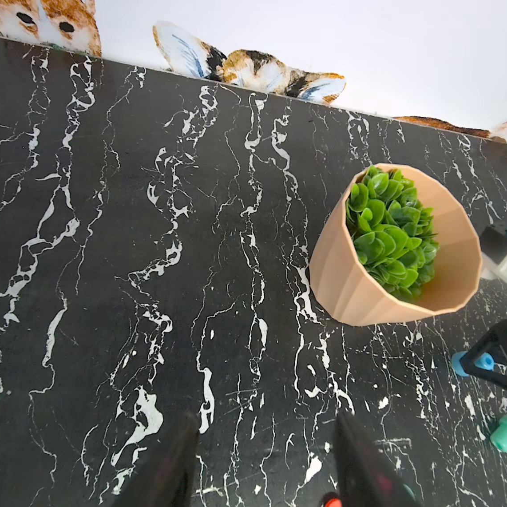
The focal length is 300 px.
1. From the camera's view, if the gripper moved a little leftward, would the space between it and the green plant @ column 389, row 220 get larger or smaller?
larger
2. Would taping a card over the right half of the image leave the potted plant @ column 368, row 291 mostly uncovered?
no
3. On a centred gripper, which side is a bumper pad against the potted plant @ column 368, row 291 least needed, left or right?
left
